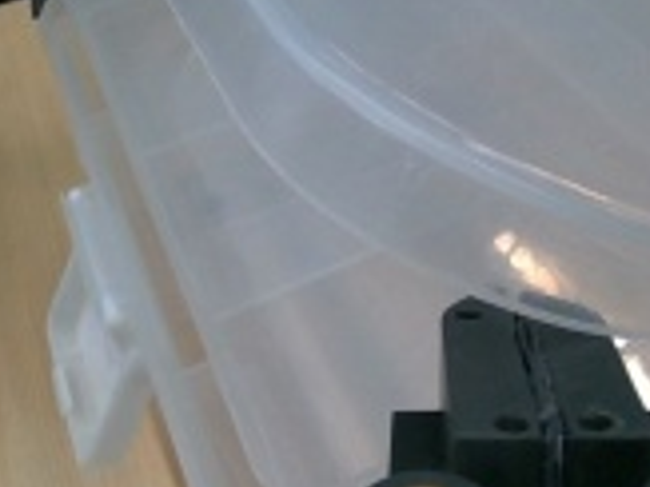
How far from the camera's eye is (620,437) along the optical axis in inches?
2.93

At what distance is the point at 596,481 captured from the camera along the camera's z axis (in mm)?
75

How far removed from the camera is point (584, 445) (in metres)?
0.07

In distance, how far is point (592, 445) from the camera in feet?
0.24

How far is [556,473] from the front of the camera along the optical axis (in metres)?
0.08

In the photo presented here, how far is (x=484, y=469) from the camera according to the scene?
7.7 centimetres

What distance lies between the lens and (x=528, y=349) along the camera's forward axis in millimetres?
98

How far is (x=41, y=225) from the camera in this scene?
1.416 feet

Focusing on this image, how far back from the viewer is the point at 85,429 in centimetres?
25.9
